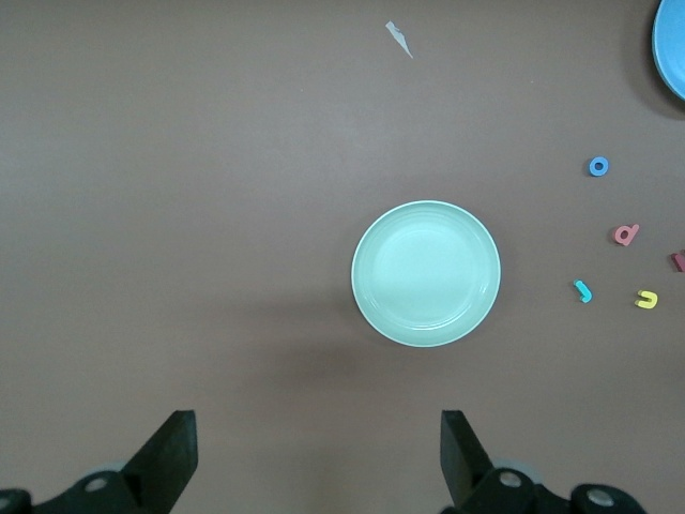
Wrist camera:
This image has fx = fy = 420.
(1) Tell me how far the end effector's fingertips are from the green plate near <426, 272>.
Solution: 42.7 cm.
